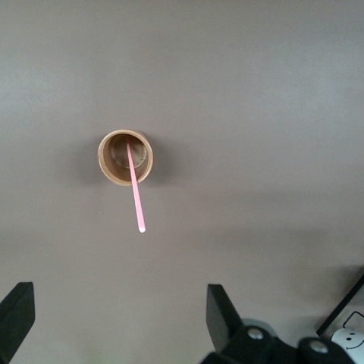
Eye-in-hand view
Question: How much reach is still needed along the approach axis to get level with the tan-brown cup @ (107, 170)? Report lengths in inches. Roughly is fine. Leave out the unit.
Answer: 11

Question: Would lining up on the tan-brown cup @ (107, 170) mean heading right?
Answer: No

